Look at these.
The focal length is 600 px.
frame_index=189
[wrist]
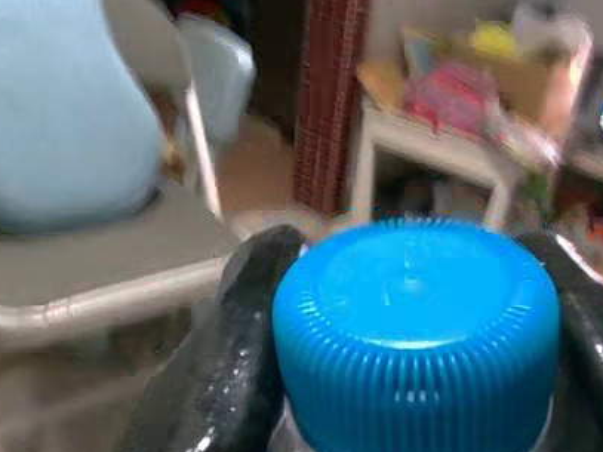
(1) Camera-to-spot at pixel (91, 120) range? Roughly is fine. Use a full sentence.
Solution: The spot at pixel (91, 120) sits 93 cm from the camera.
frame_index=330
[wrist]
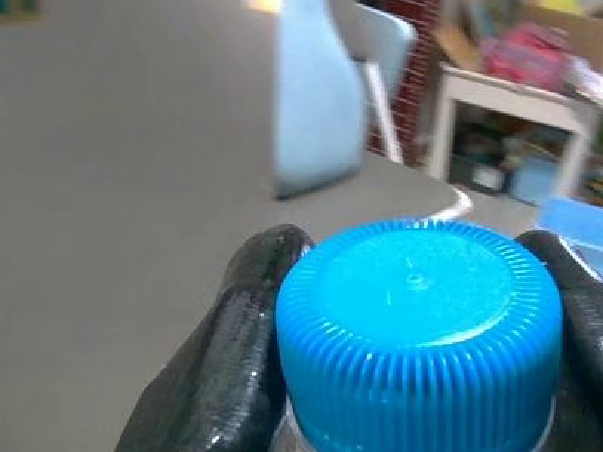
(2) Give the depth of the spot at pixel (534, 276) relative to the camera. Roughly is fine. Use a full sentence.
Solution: The spot at pixel (534, 276) has a depth from the camera of 7 cm.
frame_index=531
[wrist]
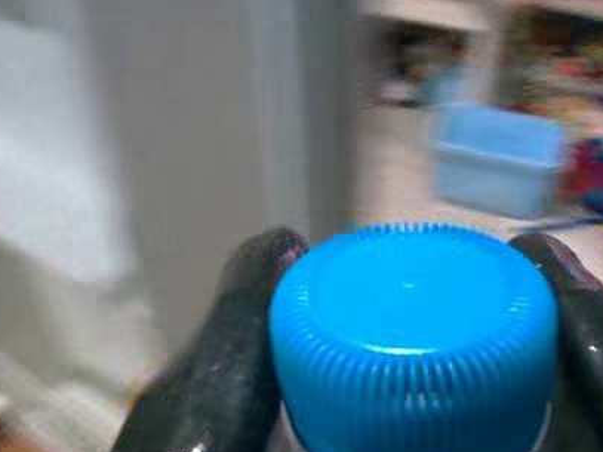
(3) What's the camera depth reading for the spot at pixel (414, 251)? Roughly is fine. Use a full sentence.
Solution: The spot at pixel (414, 251) lies at roughly 7 cm from the camera.
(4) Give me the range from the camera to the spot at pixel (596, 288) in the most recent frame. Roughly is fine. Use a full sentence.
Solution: The camera is separated from the spot at pixel (596, 288) in the most recent frame by 7 cm.
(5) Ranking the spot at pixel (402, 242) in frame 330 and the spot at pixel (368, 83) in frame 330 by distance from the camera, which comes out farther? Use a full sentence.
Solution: Between the spot at pixel (402, 242) in frame 330 and the spot at pixel (368, 83) in frame 330, the object deeper in the scene is the spot at pixel (368, 83) in frame 330.
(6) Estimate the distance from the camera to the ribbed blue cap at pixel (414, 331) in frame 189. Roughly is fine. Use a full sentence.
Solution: The camera depth at the ribbed blue cap at pixel (414, 331) in frame 189 is 6 cm.
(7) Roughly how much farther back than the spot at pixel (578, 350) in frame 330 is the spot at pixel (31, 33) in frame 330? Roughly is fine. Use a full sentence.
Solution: The front-to-back separation from the spot at pixel (578, 350) in frame 330 back to the spot at pixel (31, 33) in frame 330 is 30 cm.
